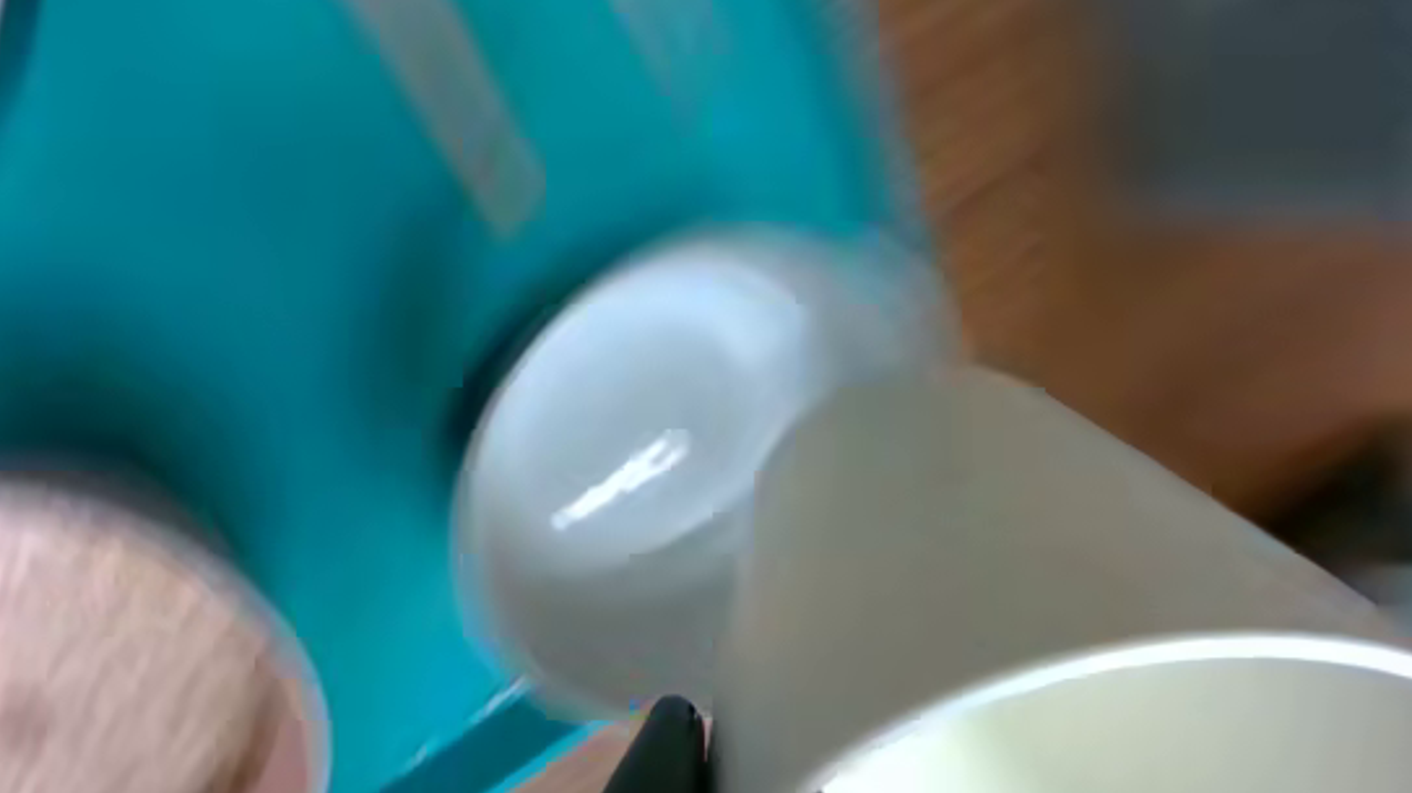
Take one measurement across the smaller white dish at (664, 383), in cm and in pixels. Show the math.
Actual size: about 13.7 cm
Edge pixels: (517, 670), (813, 239)
Size in pixels = sqrt((813 - 517)^2 + (670 - 239)^2) = 523 px
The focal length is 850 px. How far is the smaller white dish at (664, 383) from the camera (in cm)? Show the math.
Depth = focal length * actual size / size in pixels = 850 * 13.7 / 523 = 22.3 cm
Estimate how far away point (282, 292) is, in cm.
18.3
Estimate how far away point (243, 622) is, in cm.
18.5
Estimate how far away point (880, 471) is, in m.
0.11
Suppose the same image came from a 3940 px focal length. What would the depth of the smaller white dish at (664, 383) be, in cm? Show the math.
Depth = focal length * actual size / size in pixels = 3940 * 13.7 / 523 = 103.2 cm
